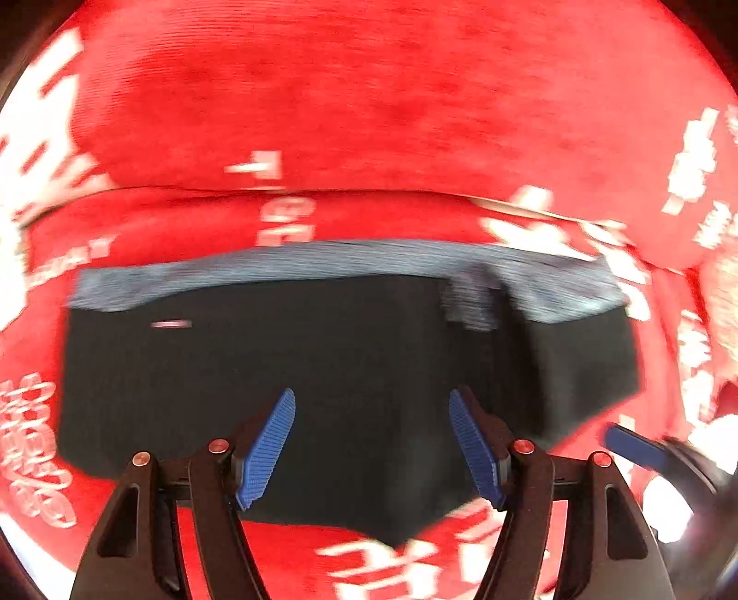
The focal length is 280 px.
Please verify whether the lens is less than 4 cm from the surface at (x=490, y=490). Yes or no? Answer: no
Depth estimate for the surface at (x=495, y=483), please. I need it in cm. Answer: 6.1 cm
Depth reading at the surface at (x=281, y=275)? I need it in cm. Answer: 19.2 cm
